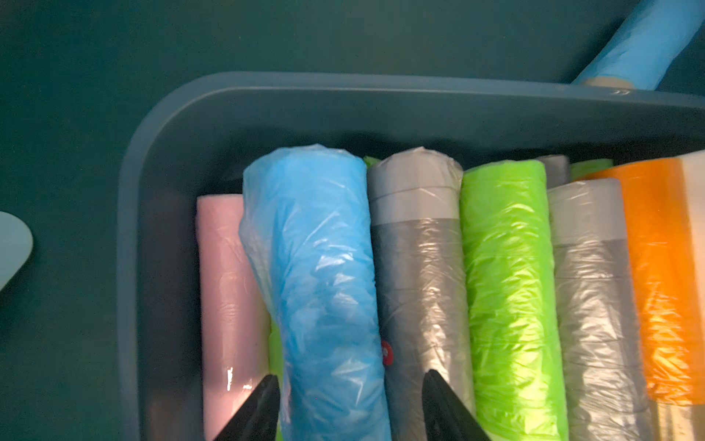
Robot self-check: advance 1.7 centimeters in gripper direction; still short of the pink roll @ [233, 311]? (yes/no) Yes.
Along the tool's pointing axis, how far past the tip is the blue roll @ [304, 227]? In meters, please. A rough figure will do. About 0.02 meters.
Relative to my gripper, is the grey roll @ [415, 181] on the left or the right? Right.
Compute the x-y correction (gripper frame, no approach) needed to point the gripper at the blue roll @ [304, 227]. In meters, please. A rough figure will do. 0.02 meters to the left; 0.05 meters up.
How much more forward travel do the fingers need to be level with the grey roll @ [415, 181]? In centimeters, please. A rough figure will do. About 4 centimeters.
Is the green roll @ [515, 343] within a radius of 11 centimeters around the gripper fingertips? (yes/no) Yes.
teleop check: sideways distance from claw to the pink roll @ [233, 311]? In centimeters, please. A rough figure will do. 6 centimeters to the left.
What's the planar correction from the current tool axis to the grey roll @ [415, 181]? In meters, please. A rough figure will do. 0.03 meters to the right; 0.06 meters up.
